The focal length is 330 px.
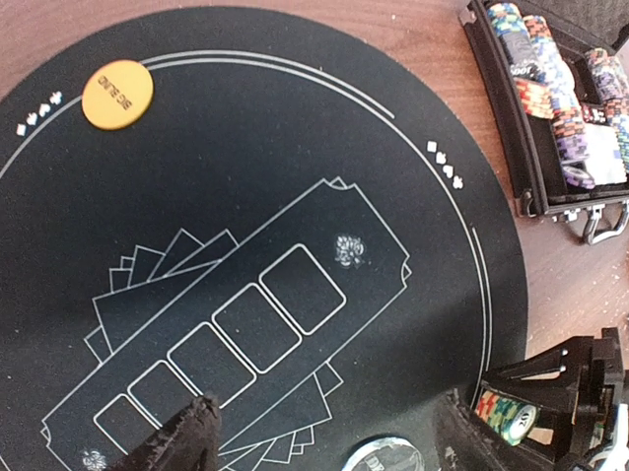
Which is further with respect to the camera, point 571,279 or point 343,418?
point 571,279

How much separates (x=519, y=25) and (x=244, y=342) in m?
0.333

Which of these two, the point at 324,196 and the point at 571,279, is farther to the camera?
the point at 571,279

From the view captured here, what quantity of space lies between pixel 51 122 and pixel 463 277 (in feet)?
0.994

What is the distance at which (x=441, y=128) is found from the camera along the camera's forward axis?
226mm

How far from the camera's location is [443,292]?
0.700 feet

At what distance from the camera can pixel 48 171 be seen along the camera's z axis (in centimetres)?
16.1

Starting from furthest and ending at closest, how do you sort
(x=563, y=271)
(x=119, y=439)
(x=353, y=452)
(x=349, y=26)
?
(x=563, y=271) > (x=349, y=26) > (x=353, y=452) > (x=119, y=439)

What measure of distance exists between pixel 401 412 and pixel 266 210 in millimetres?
161

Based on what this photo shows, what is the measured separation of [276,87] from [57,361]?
223 mm

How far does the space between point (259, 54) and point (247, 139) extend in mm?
64

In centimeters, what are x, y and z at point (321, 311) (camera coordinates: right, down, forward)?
(0.4, 4.5, 19.3)

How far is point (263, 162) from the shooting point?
0.634 feet

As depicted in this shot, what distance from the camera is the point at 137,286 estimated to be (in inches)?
6.68

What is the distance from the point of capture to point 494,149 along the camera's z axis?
24.1cm

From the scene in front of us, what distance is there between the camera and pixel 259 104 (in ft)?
0.644

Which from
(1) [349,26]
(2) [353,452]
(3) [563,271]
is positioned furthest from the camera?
(3) [563,271]

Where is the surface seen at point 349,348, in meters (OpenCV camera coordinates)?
(0.021, 0.069, 0.195)

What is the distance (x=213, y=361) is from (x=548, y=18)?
1.429 ft

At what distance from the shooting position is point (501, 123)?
238mm

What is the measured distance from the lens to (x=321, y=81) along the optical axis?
0.681ft

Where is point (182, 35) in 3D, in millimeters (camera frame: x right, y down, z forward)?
(-91, -137, 188)

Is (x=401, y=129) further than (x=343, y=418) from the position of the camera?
Yes
